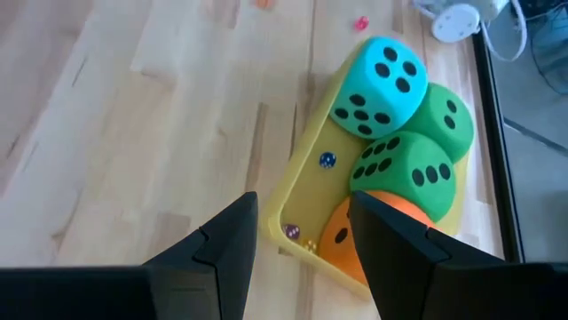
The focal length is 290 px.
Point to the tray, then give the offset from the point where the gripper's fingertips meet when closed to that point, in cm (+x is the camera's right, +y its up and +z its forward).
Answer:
[327,160], offset (4.2, 1.8, 22.1)

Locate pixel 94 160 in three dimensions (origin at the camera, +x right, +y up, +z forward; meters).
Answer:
(-0.154, 0.000, 0.238)

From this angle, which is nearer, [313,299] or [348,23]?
[313,299]

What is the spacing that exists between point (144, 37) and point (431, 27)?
45.6 cm

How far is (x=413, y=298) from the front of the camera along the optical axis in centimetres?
6.6

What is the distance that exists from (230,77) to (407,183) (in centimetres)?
20.9

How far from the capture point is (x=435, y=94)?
0.320 m

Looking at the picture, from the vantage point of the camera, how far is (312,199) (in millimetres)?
312

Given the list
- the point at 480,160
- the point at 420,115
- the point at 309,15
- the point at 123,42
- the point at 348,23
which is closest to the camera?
the point at 123,42

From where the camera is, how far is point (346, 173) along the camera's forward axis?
1.110 ft

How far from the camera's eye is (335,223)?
291mm

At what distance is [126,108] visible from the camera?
0.260 meters

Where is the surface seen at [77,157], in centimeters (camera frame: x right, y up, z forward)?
(-16.5, 0.2, 23.4)

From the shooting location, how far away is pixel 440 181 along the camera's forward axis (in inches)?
11.27

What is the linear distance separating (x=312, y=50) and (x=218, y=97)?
0.151 meters

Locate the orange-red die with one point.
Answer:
[349,239]

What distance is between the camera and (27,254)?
205 millimetres

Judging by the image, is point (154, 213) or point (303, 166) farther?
point (303, 166)

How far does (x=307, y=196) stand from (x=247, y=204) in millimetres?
222
